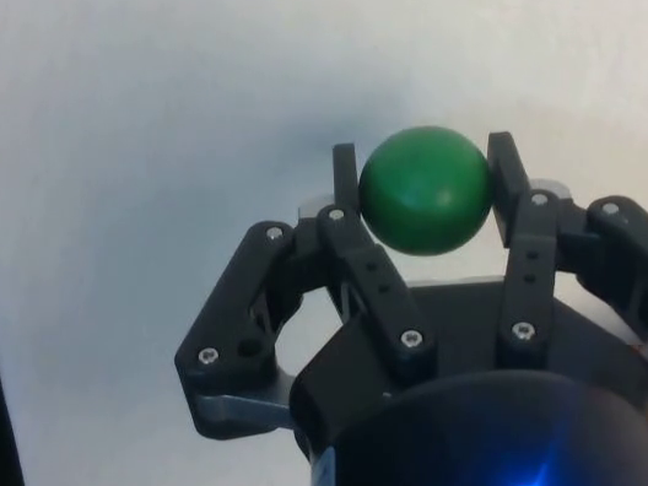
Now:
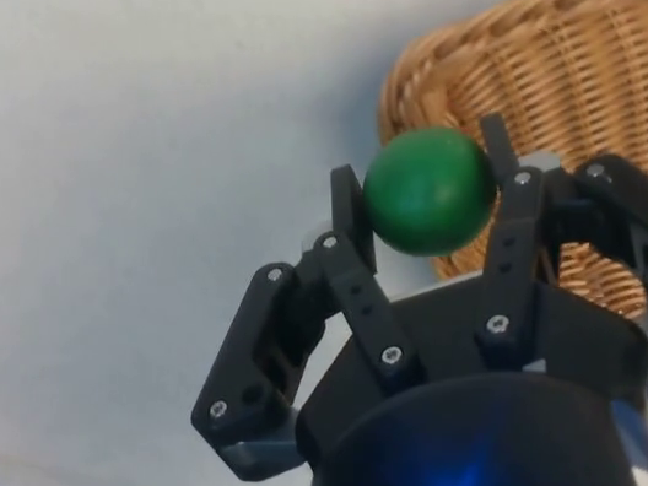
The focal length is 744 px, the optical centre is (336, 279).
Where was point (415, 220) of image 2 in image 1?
moved
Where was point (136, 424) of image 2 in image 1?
out of view
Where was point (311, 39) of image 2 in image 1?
hidden
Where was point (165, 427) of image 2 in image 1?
out of view
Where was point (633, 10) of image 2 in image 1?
out of view
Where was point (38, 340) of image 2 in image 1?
out of view
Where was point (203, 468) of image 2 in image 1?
out of view
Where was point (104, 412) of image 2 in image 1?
out of view
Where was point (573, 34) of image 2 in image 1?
out of view
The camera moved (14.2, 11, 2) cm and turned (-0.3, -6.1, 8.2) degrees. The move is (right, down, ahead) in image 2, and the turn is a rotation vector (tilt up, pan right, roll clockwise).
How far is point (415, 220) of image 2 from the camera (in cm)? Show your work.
In image 1: it moved, so can't triangulate
Depth by eye ~ 20.0 cm
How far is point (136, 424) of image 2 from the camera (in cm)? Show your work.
In image 1: out of view, so can't triangulate
Depth by eye ~ 50.9 cm
